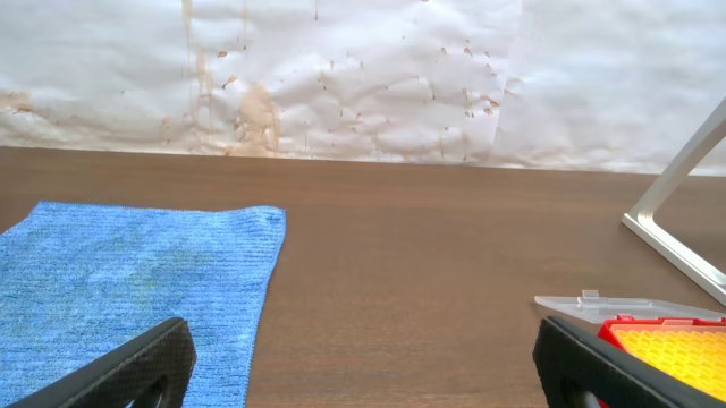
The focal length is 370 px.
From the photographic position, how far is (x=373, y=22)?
537 mm

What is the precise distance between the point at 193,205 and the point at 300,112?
0.226m

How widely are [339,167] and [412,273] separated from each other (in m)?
0.269

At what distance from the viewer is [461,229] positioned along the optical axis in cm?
46.2

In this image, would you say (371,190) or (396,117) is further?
(396,117)

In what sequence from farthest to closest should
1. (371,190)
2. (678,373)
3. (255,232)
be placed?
1. (371,190)
2. (255,232)
3. (678,373)

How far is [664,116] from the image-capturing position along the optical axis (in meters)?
0.619

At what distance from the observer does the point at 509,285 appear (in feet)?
1.235

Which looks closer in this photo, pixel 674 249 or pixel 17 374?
pixel 17 374

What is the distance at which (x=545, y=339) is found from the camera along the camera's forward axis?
0.087 m

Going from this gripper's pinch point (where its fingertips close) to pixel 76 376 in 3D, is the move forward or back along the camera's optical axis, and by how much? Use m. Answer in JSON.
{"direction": "back", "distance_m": 0.028}

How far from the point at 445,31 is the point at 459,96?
0.334ft

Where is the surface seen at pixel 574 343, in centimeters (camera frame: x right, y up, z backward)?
(4.6, -2.9, -7.6)

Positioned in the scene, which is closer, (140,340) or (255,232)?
(140,340)

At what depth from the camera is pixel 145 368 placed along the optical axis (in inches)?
3.18

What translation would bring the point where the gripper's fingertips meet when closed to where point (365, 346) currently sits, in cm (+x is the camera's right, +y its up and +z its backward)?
(0.8, -8.0, -20.6)

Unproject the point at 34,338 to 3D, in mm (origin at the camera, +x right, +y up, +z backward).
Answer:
(-251, -104, -286)

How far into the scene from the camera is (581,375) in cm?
7.2

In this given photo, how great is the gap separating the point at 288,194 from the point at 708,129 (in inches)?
19.50

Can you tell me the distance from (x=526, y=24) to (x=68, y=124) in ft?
2.417

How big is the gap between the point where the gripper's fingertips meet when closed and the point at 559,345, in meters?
0.048

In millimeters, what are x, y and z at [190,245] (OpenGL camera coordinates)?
(-179, -44, -397)

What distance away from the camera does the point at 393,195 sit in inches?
20.85

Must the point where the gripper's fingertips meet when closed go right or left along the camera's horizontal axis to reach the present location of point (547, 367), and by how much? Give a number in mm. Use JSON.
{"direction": "right", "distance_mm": 45}

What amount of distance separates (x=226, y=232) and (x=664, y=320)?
0.409 m

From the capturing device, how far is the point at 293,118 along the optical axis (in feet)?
1.957

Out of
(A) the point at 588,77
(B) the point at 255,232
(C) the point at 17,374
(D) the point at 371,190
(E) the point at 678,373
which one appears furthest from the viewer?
(A) the point at 588,77
